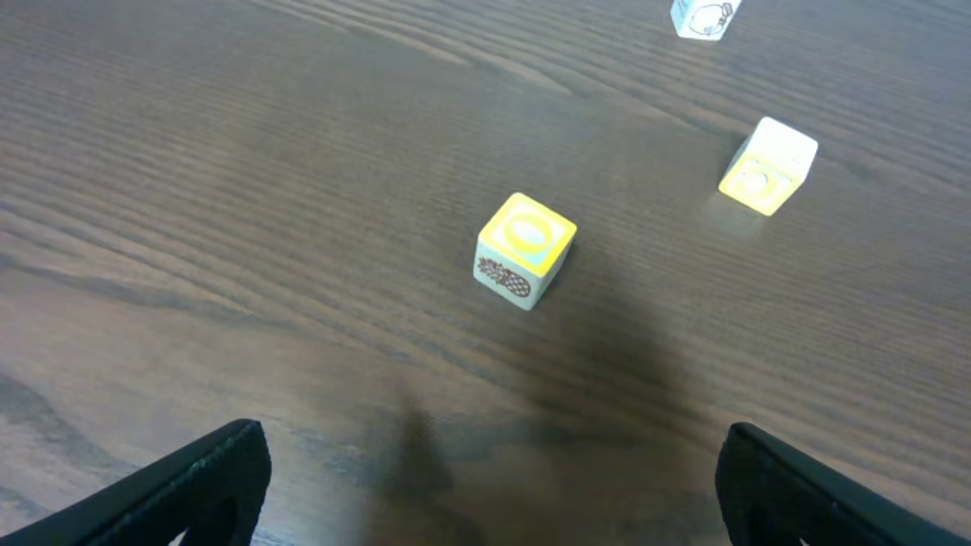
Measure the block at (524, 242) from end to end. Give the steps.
True size: about 3.9 cm
Edges: (495, 290), (545, 209)
Apparent size = sqrt((545 - 495)^2 + (290 - 209)^2) = 95 px
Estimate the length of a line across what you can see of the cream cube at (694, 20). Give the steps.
True size: about 3.5 cm
Edges: (672, 20), (730, 20)
Apparent size = 730 - 672 = 58 px
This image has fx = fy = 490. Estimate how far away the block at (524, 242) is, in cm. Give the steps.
Distance from the camera = focal length * true size / apparent size = 490 * 3.9 / 95 = 20.1 cm
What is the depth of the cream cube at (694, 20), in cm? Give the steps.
Distance from the camera = focal length * true size / apparent size = 490 * 3.5 / 58 = 29.6 cm
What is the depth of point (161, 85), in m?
0.253
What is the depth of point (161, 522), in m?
0.066
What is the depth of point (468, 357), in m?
0.196
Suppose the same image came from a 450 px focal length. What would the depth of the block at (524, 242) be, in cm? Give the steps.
Distance from the camera = focal length * true size / apparent size = 450 * 3.9 / 95 = 18.5 cm
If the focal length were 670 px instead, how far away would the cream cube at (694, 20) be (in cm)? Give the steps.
Distance from the camera = focal length * true size / apparent size = 670 * 3.5 / 58 = 40.4 cm
